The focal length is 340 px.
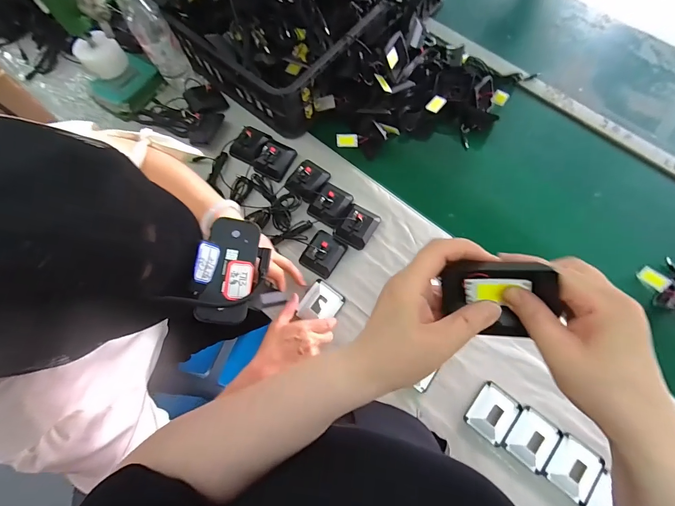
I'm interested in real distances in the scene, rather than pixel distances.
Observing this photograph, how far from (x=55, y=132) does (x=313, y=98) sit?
0.55 meters

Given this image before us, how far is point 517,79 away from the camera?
0.74m

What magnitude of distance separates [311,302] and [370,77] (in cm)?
48.6

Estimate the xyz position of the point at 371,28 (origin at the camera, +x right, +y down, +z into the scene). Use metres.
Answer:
(0.072, -0.472, 0.698)

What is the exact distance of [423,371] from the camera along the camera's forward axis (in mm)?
236

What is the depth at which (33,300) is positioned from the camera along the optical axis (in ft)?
0.87

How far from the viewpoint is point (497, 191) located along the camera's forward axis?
801 millimetres

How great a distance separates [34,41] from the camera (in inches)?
35.81

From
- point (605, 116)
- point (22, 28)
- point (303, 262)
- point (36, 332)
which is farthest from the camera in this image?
point (22, 28)

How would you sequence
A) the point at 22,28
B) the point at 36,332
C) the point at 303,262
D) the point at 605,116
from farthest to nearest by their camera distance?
the point at 22,28 → the point at 605,116 → the point at 303,262 → the point at 36,332

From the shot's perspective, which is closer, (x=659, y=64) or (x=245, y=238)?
(x=245, y=238)

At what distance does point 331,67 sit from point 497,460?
79.4 cm

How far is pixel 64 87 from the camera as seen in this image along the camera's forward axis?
2.813 feet

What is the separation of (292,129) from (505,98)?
47.6 cm

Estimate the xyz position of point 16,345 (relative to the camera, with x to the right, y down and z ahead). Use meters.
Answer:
(-0.241, 0.069, 0.268)

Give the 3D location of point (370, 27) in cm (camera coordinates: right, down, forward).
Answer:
(6.9, -47.1, 69.3)

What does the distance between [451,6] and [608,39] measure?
42.7 centimetres

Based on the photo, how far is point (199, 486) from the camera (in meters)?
0.25

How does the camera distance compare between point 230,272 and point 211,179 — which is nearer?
point 230,272

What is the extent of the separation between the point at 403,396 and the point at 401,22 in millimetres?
808

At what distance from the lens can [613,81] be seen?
758 millimetres

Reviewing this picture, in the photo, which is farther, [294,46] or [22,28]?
[22,28]

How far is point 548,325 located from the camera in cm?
22.7
